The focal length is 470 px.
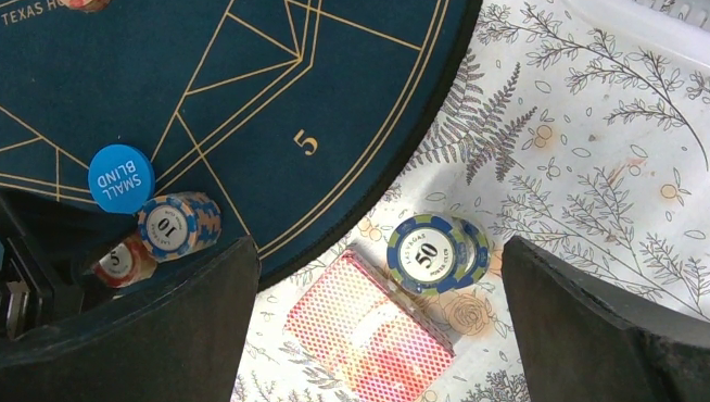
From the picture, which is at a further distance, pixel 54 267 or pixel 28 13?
pixel 28 13

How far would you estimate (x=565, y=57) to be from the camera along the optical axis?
0.266m

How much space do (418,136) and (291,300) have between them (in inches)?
5.53

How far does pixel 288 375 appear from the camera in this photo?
333 mm

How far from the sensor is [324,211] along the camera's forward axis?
1.010 feet

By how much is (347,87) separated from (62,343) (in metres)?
0.246

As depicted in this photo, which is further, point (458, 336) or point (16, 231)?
point (458, 336)

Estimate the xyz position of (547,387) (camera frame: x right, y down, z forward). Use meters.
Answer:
(0.045, 0.044, 0.108)

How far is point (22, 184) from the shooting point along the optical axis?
1.187 ft

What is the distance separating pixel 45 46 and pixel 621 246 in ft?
1.349

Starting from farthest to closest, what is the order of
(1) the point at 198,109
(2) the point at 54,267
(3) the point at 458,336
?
(1) the point at 198,109 → (3) the point at 458,336 → (2) the point at 54,267

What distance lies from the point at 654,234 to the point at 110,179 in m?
0.355

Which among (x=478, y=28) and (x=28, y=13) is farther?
(x=28, y=13)

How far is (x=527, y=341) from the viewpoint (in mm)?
122

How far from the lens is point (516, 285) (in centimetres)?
13.2

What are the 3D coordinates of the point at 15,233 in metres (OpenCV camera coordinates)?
(-0.168, 0.016, 0.241)

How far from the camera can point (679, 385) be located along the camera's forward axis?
59 millimetres

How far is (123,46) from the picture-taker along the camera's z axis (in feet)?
1.079

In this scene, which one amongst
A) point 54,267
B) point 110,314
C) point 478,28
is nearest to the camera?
point 110,314

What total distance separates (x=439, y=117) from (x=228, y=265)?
19.6 centimetres

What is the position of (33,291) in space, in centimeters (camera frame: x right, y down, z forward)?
(-14.5, 4.1, 22.0)

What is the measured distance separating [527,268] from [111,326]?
95mm

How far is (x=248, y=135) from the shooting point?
0.315m
